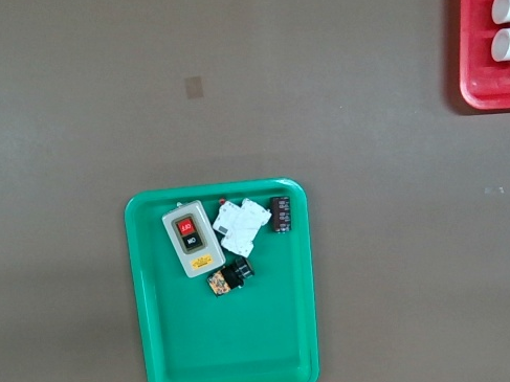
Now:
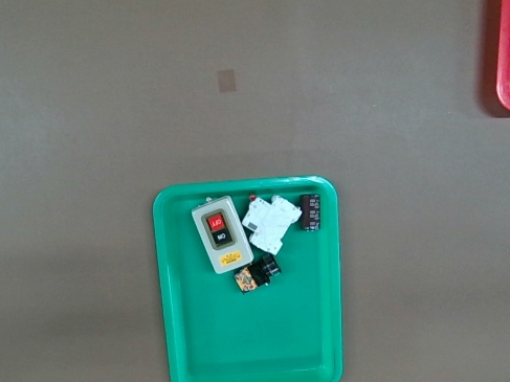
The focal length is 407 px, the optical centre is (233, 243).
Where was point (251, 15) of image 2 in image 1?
[216, 22]
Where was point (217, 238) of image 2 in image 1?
[187, 242]
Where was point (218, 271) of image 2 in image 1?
[190, 275]
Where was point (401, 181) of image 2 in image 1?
[371, 181]
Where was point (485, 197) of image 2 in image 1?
[456, 194]
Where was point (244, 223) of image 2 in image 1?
[215, 227]
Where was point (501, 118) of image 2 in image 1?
[467, 116]
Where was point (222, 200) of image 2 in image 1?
[191, 204]
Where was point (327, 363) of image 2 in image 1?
[304, 364]
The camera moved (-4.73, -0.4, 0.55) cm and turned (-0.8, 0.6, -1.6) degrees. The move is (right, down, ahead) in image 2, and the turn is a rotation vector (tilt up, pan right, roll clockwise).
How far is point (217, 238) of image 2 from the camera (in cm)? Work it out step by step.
Same point in image 1: (187, 242)
Lens distortion: small
Without the rotation = (187, 242) rotated by (0.8, -0.6, 1.6) degrees = (183, 235)
Disparity in x = 183 − 217 = -34 px
Pixels from centre = 183 − 233 = -50 px
Depth = (focal length × move right − pixels from centre × move ahead) ÷ disparity = (407 × (-4.73) − (-50) × 0.55) ÷ (-34) = (-1925.11 − (-27.5)) ÷ (-34) = -1897.61 ÷ (-34) = 55.8 cm
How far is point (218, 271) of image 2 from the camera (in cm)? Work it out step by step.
Same point in image 1: (190, 275)
Lens distortion: small
Without the rotation = (190, 275) rotated by (0.8, -0.6, 1.6) degrees = (185, 268)
Disparity in x = 185 − 218 = -33 px
Pixels from centre = 185 − 233 = -48 px
Depth = (focal length × move right − pixels from centre × move ahead) ÷ disparity = (407 × (-4.73) − (-48) × 0.55) ÷ (-33) = (-1925.11 − (-26.4)) ÷ (-33) = -1898.71 ÷ (-33) = 57.5 cm
